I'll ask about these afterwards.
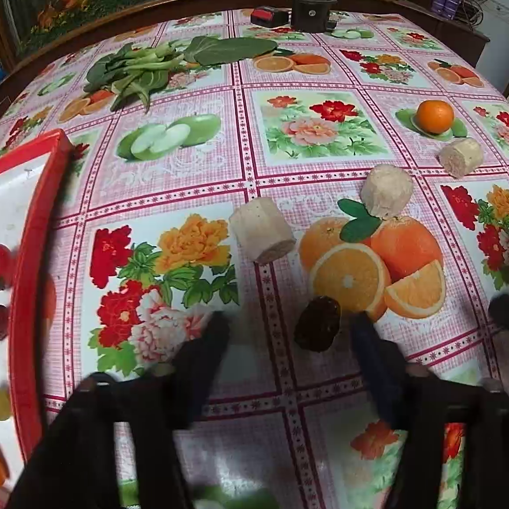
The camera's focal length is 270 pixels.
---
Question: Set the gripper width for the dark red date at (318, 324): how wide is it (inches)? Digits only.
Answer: 0.7

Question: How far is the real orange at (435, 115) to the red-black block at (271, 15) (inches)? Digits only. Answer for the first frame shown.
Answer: 12.1

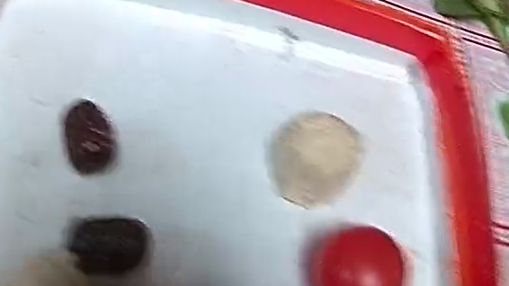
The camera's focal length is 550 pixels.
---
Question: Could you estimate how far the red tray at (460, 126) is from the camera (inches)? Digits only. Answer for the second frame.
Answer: 8.0

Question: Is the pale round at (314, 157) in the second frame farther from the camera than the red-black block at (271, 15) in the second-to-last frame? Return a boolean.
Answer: false

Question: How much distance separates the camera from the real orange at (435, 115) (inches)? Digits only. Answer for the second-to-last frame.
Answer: 7.4

